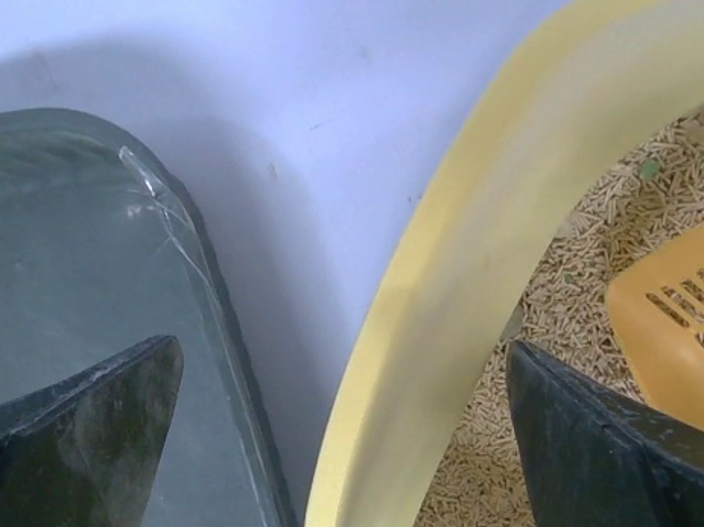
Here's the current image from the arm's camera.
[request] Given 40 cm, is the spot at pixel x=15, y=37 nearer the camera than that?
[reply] Yes.
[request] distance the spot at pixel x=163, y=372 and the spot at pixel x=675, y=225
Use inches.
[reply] 8.8 in.
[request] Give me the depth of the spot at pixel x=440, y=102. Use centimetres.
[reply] 27.7 cm.
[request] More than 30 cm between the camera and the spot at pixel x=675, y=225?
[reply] No.
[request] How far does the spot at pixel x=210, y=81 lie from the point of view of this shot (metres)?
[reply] 0.296 m.
